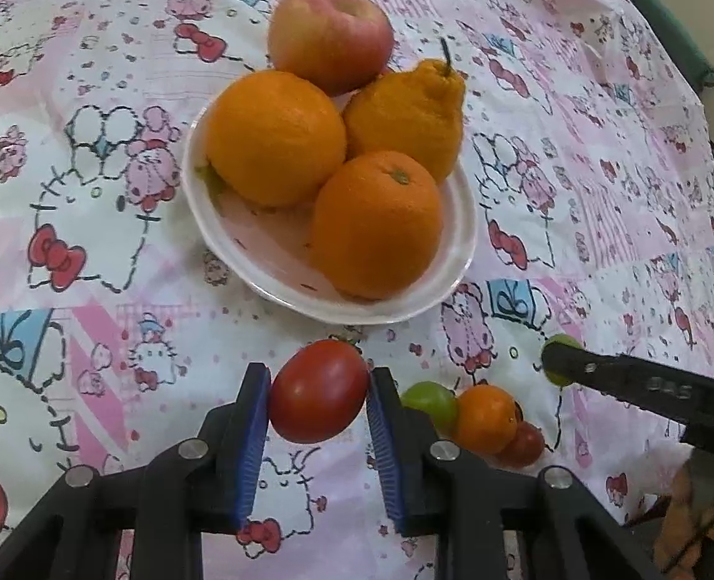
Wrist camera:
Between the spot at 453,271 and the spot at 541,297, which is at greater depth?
the spot at 541,297
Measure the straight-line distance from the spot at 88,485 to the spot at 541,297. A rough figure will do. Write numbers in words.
thirty-one centimetres
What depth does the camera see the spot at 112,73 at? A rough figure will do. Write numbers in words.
twenty-one centimetres
